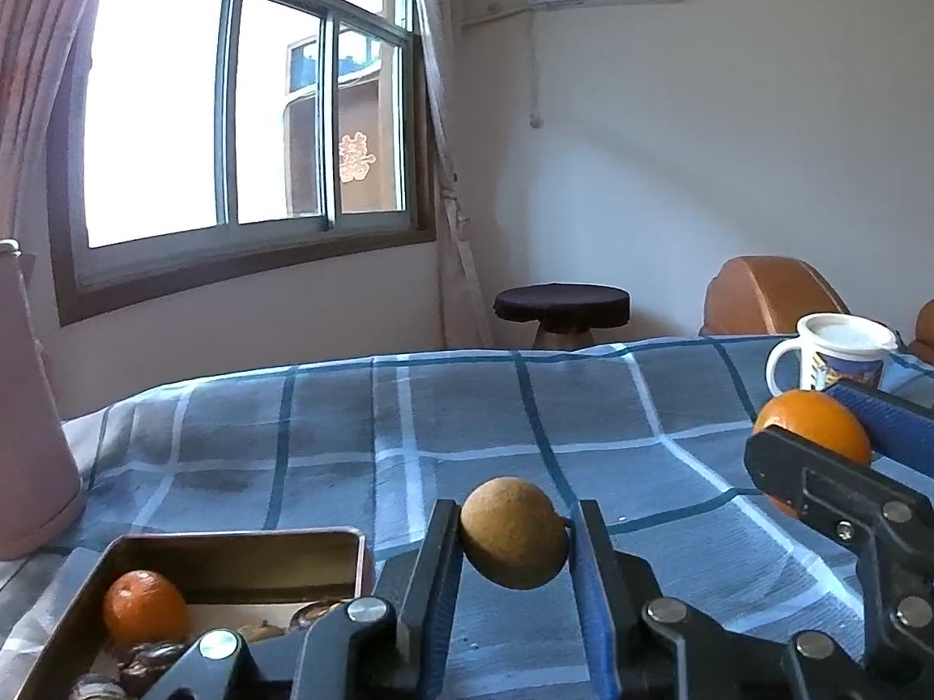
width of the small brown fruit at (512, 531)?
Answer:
22 mm.
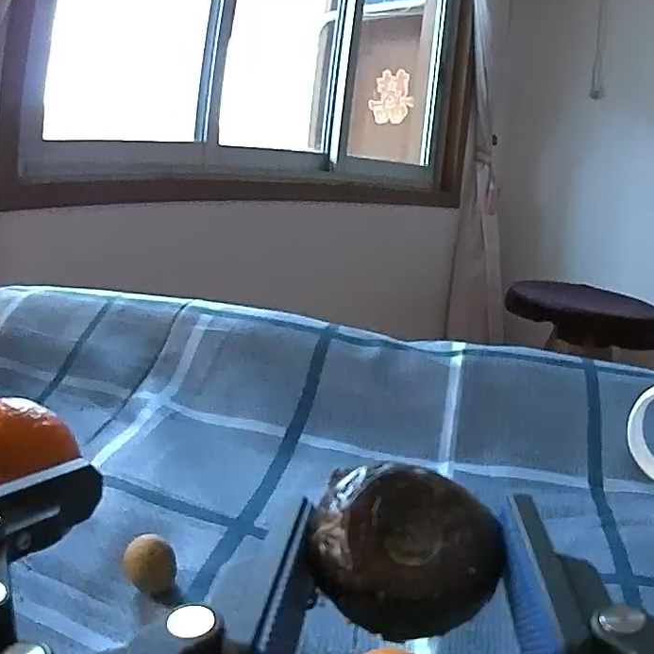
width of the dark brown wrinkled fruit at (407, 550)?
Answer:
37 mm.
